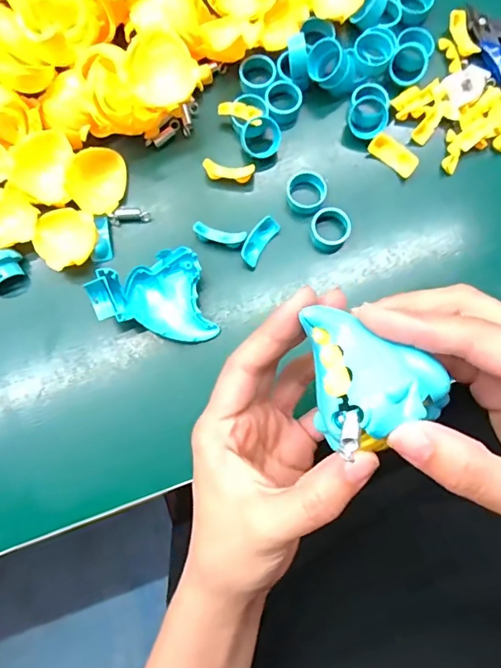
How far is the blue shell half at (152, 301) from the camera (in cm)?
28.9
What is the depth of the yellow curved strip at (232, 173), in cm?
31.7
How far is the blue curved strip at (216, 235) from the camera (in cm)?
31.0
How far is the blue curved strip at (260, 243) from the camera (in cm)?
30.9
